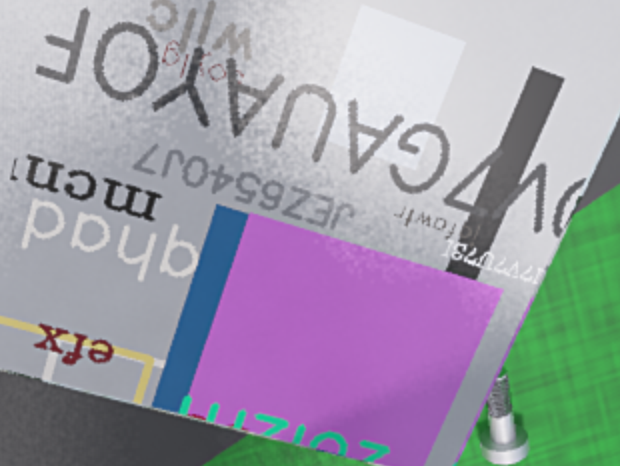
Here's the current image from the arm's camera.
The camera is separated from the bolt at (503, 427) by 21 cm.
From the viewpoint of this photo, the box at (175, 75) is 10 cm away.
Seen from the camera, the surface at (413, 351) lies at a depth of 12 cm.
